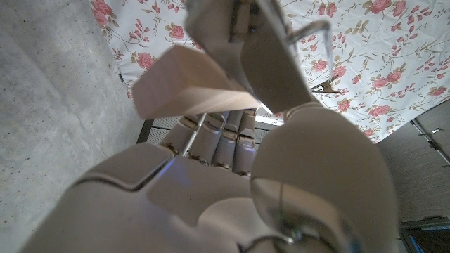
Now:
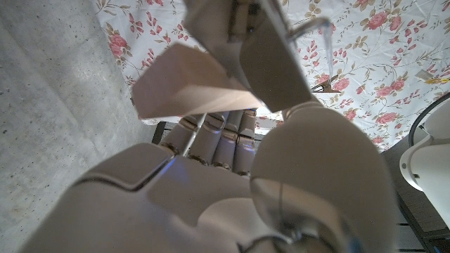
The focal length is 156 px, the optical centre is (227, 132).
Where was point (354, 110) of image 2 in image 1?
[348, 101]
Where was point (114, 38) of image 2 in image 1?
[98, 3]
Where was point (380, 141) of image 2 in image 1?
[371, 134]
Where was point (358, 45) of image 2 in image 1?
[359, 30]
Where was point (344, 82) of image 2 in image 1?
[340, 70]
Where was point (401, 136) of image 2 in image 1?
[392, 130]
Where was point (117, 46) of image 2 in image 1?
[101, 14]
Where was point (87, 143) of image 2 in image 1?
[72, 117]
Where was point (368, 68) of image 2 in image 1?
[366, 56]
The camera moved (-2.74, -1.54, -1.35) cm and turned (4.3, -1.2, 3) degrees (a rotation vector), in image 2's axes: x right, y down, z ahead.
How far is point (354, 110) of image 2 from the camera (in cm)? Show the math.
In image 1: (348, 101)
Lens distortion: small
With the camera's turn undone = (348, 101) rotated by (-4.3, 1.2, -3) degrees = (350, 106)
Parallax in x = 350 − 354 = -4 px, too small to triangulate
Estimated depth ≈ 79.5 cm
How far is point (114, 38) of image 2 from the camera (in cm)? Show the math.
In image 1: (98, 3)
Lens distortion: small, but non-square pixels can throw off triangulation
Estimated depth ≈ 60.0 cm
